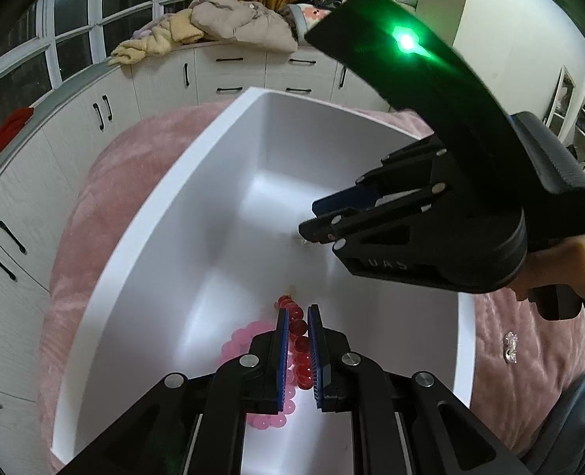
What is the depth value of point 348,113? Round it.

19cm

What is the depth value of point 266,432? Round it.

13cm

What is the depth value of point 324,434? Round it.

14cm

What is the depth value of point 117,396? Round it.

8cm

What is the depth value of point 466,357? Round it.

9cm

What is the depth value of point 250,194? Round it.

25cm

